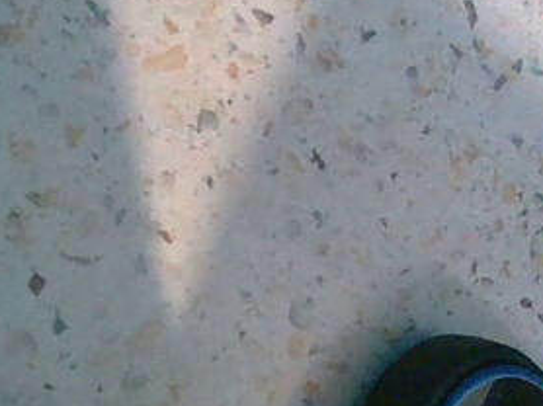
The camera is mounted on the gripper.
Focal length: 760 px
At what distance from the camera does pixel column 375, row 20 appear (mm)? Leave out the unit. 109
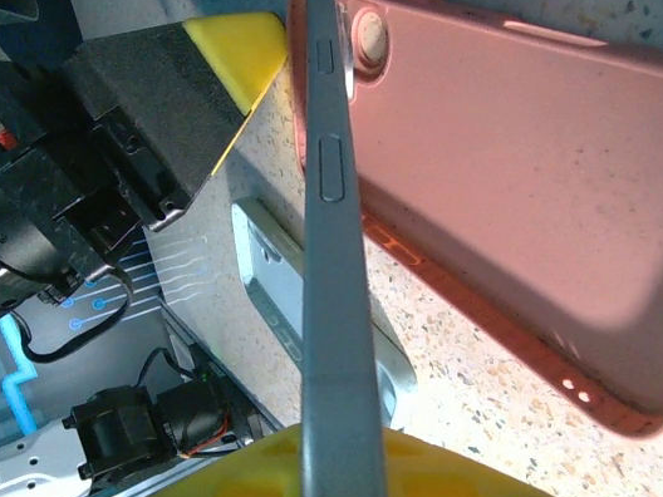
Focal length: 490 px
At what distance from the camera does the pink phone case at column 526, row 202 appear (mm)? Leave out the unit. 118
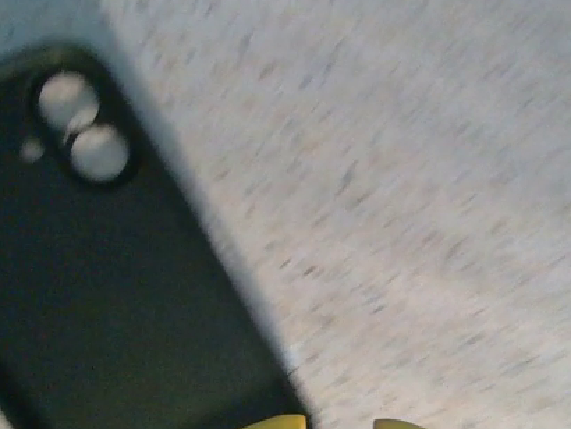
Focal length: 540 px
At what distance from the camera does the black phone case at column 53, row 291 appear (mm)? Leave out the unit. 162
